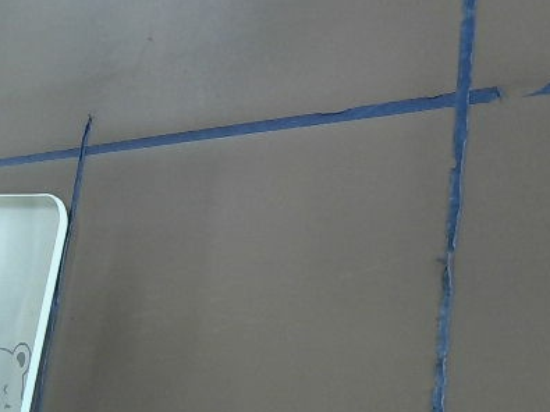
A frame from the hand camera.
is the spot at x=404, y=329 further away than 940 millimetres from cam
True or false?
False.
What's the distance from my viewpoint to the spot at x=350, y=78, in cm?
That's 49.5 centimetres.
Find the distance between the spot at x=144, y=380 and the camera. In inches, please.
Roughly 21.3 inches from the viewpoint.
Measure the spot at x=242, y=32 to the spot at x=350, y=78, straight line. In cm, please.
It's about 12.9 centimetres.
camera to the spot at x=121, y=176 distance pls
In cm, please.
Approximately 62.4 centimetres.
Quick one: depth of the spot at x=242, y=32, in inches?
That's 22.6 inches.
